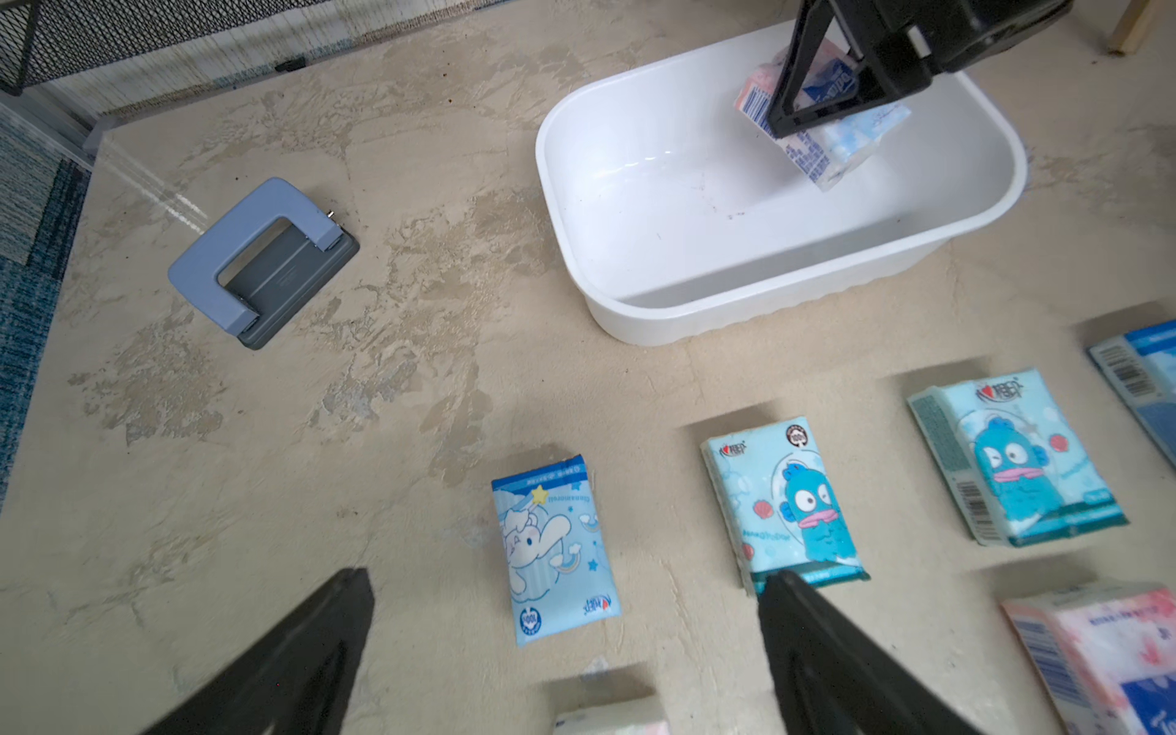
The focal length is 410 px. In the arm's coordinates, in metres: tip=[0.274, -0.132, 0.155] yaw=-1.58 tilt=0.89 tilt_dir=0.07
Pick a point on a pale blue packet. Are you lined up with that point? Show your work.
Pale blue packet: pixel (555, 555)
Where the gripper would land if it went straight down: (592, 570)
Offset right in the image ≈ -0.018 m
Offset up in the image ≈ 0.007 m
Image right, in the arm's axes = (cos(yaw), sin(yaw)) = (cos(-1.58), sin(-1.58)) = (-0.009, -1.000)
Image up, in the arm's axes = (-sin(yaw), cos(yaw)) = (1.000, -0.009)
Move = offset right * image right + offset up * image up = -0.018 * (-0.009, -1.000) + 0.007 * (1.000, -0.009) = (0.007, 0.018) m
Target = tip + move = (0.274, -0.132) + (0.007, 0.018) = (0.281, -0.114) m
Length of the move = sqrt(0.007^2 + 0.018^2) = 0.019 m
Lined up (within 0.02 m)? 0.019 < 0.02, so yes
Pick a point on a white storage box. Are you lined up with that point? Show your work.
White storage box: pixel (699, 312)
Where the gripper would land if it went straight down: (592, 570)
Offset right in the image ≈ 0.056 m
Offset up in the image ≈ 0.108 m
Image right, in the arm's axes = (cos(yaw), sin(yaw)) = (cos(-1.58), sin(-1.58)) = (-0.009, -1.000)
Image up, in the arm's axes = (-sin(yaw), cos(yaw)) = (1.000, -0.009)
Move = offset right * image right + offset up * image up = 0.056 * (-0.009, -1.000) + 0.108 * (1.000, -0.009) = (0.107, -0.057) m
Target = tip + move = (0.274, -0.132) + (0.107, -0.057) = (0.381, -0.189) m
Length of the move = sqrt(0.107^2 + (-0.057)^2) = 0.121 m
Lined up (within 0.02 m)? 0.121 >= 0.02, so no
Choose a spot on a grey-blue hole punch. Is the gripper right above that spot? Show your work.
Grey-blue hole punch: pixel (265, 261)
Where the gripper would land if it went straight down: (592, 570)
Offset right in the image ≈ -0.236 m
Offset up in the image ≈ 0.192 m
Image right, in the arm's axes = (cos(yaw), sin(yaw)) = (cos(-1.58), sin(-1.58)) = (-0.009, -1.000)
Image up, in the arm's axes = (-sin(yaw), cos(yaw)) = (1.000, -0.009)
Move = offset right * image right + offset up * image up = -0.236 * (-0.009, -1.000) + 0.192 * (1.000, -0.009) = (0.194, 0.234) m
Target = tip + move = (0.274, -0.132) + (0.194, 0.234) = (0.468, 0.102) m
Length of the move = sqrt(0.194^2 + 0.234^2) = 0.304 m
Lined up (within 0.02 m)? 0.304 >= 0.02, so no
